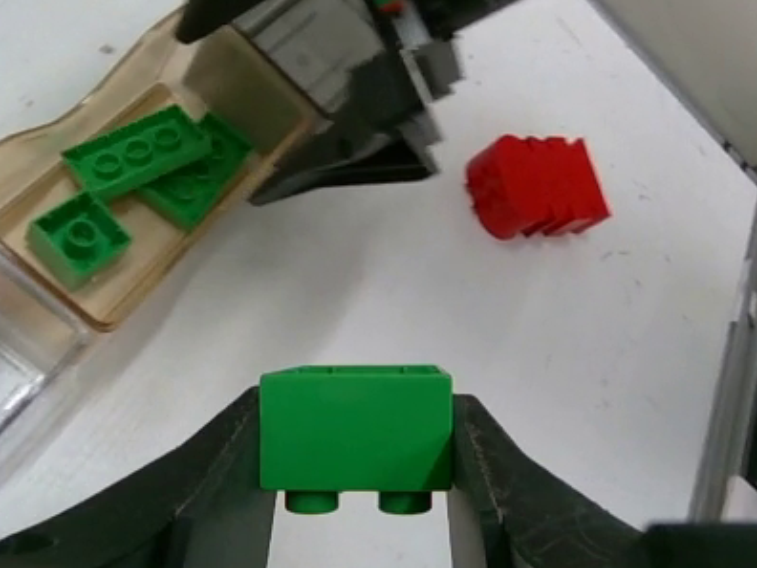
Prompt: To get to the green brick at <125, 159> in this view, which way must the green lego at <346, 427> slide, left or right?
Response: left

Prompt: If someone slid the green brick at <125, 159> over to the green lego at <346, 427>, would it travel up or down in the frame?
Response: down

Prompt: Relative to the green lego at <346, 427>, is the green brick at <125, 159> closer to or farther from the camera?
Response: farther

